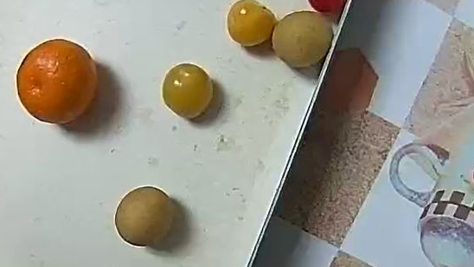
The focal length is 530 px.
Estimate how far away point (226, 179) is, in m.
0.25
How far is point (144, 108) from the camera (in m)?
0.25
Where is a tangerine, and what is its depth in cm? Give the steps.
Pixel: (56, 80)
Edge pixels: (47, 122), (68, 39)
Apparent size = sqrt((68 - 47)^2 + (122 - 39)^2) = 86 px
True size ≈ 3.8 cm
Depth = focal length * true size / apparent size = 530 * 3.8 / 86 = 23.4 cm
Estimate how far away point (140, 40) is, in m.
0.25
